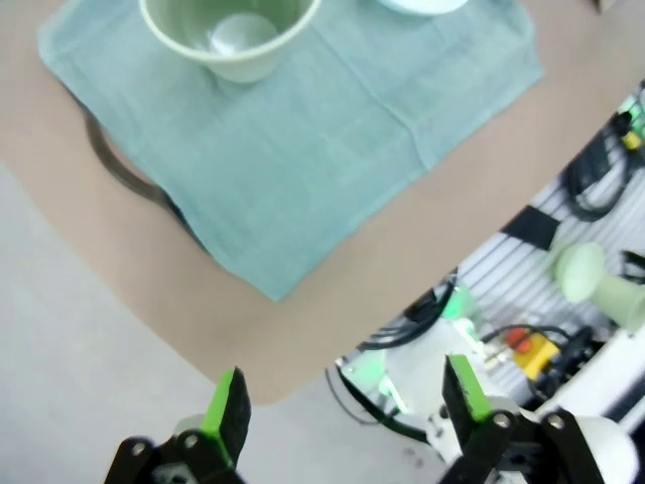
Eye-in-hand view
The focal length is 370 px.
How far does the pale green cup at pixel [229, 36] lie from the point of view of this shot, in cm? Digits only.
27.1
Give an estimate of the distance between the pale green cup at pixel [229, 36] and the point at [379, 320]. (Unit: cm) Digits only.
31.5
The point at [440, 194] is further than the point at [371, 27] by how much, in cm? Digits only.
6.6
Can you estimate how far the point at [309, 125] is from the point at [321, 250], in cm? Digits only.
11.7
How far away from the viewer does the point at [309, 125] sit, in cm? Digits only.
30.6
